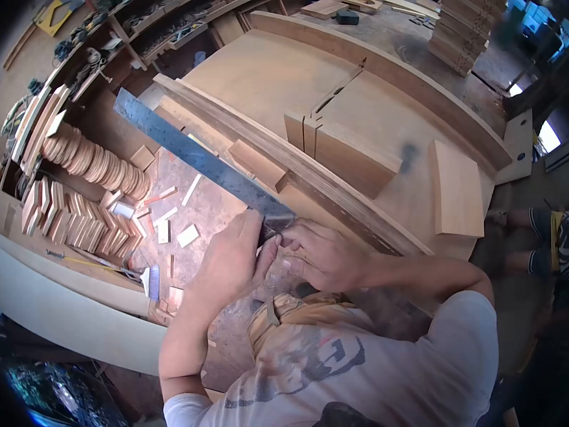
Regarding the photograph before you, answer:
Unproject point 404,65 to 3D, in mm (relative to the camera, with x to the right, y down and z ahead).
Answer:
(382, -482, 509)

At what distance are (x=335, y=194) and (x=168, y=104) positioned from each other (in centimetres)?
70.7

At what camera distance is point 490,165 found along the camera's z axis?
49.0cm

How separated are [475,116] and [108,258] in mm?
2297

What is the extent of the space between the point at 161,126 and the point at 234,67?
0.700m

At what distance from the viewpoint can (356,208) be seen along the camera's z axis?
0.415 m

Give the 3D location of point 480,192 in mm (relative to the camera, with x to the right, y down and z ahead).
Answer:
(586, -62, 460)

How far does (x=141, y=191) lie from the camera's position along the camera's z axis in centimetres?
156.5

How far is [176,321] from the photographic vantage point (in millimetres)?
258

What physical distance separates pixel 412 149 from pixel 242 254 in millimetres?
574

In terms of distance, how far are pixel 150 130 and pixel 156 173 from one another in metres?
1.739

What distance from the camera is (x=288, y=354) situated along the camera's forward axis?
0.954 ft

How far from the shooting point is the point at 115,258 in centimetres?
138.1

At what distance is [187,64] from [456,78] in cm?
221.6

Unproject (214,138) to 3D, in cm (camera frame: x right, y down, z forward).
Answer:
(-21.4, -22.3, 61.0)

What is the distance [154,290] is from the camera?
141.2 cm

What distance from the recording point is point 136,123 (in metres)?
0.177

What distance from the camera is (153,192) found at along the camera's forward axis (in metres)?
1.624
